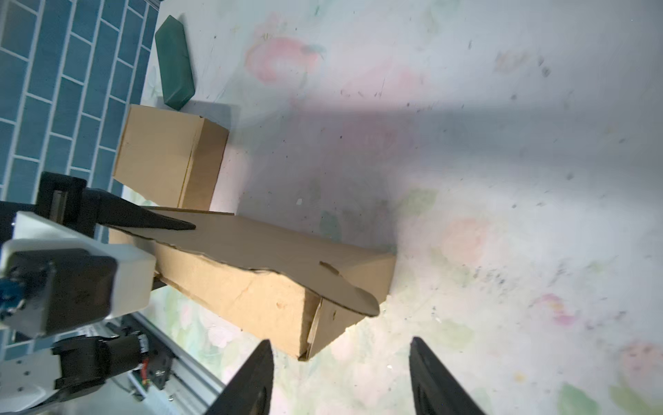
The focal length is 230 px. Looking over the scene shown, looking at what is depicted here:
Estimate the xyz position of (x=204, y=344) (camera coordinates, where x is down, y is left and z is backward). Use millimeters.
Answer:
(214, 240, -420)

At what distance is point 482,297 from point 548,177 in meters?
0.13

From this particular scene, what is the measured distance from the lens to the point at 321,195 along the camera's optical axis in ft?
1.10

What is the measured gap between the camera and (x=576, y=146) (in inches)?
8.60

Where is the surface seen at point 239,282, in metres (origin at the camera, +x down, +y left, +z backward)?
(0.040, 0.064, -0.154)

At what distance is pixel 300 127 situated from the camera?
0.37 m

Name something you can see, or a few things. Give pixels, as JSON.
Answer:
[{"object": "lid", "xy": [251, 244]}]

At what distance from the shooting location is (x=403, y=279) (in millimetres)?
276

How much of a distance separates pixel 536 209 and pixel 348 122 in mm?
235

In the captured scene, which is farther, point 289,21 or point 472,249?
point 289,21

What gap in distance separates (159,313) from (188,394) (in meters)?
0.16

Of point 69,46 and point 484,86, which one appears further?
point 69,46

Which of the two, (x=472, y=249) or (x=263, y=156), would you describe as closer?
(x=472, y=249)

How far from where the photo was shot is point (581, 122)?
0.717ft

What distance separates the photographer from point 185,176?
0.40 m

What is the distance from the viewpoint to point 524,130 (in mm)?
237

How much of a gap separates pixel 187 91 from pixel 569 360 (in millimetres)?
698

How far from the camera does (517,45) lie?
247 millimetres
